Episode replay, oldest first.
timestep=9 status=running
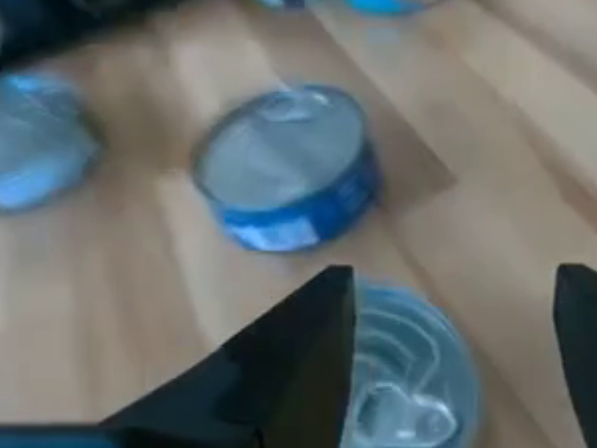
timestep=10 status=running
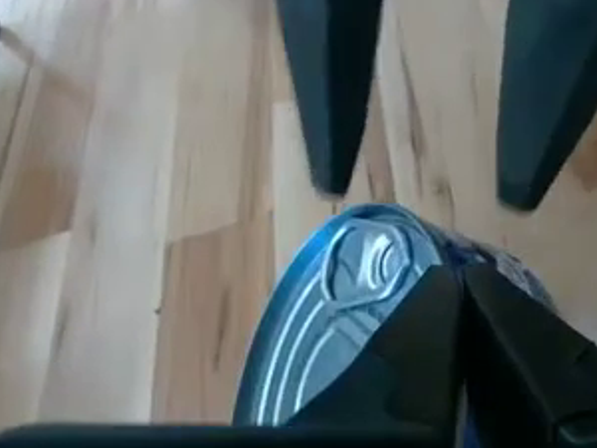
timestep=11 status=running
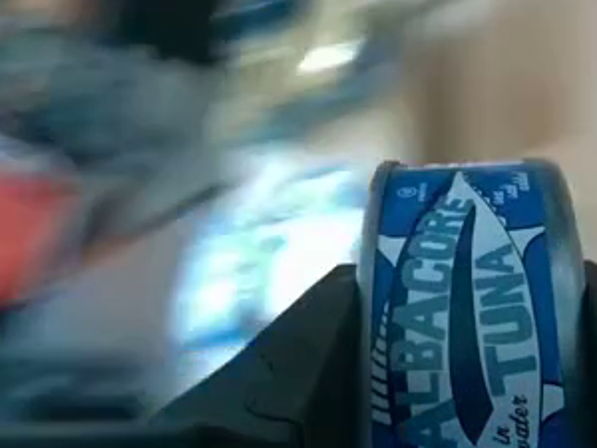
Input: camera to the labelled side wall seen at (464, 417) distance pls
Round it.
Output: 8 centimeters.
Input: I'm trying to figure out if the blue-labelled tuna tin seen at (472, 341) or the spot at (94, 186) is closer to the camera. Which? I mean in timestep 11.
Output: The blue-labelled tuna tin seen at (472, 341).
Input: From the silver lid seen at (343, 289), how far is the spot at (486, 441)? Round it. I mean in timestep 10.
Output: 6 centimeters.
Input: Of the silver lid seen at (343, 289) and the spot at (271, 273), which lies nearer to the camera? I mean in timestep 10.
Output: The silver lid seen at (343, 289).
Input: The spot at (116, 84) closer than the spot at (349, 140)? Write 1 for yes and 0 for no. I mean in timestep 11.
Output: 0
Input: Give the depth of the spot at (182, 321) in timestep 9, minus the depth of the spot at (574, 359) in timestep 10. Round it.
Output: 23 centimeters.
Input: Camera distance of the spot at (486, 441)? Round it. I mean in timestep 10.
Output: 8 centimeters.
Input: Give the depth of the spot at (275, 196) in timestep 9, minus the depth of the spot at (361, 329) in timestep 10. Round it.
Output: 15 centimeters.
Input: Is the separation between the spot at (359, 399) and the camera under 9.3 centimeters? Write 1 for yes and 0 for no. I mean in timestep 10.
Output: 1
